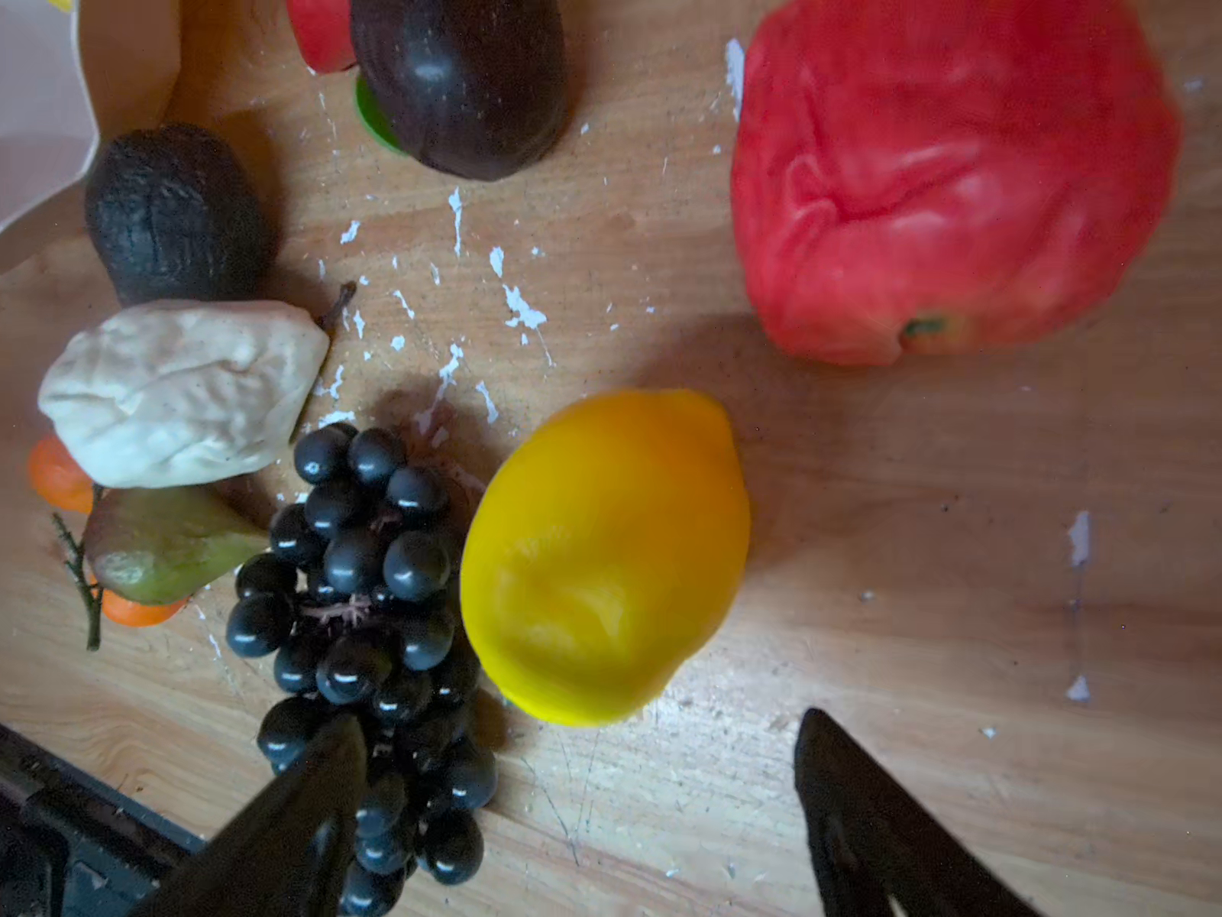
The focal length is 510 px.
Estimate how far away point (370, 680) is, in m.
0.14
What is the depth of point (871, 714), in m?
0.14
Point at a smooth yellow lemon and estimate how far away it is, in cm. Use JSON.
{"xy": [604, 556], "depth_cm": 10.8}
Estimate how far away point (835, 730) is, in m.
0.09
